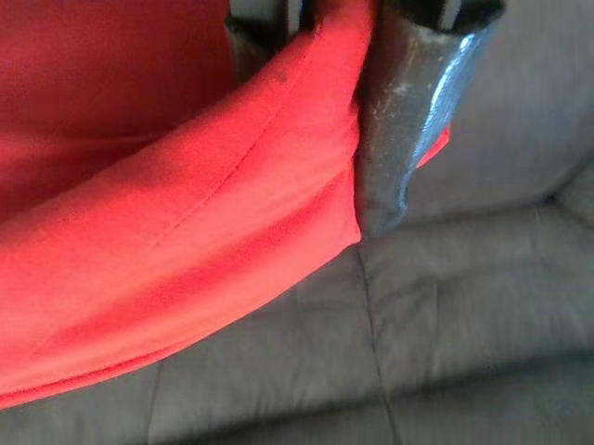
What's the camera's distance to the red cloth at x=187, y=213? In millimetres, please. 60 mm
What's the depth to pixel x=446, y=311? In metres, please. 0.730 m
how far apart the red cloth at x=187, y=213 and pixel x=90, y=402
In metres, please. 0.758 m
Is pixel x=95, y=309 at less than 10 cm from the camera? Yep
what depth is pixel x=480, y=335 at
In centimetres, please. 71.7 cm
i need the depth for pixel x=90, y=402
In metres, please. 0.651 m
